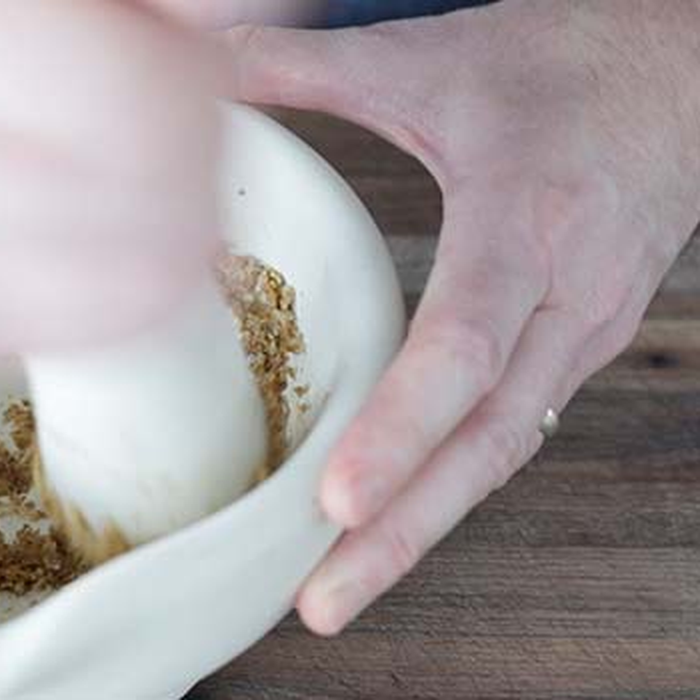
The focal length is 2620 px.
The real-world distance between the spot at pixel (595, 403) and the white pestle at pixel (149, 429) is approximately 8 in.
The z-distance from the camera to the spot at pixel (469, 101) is 26 in.
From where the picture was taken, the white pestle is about 24 in away.
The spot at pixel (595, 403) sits 29 in from the camera.
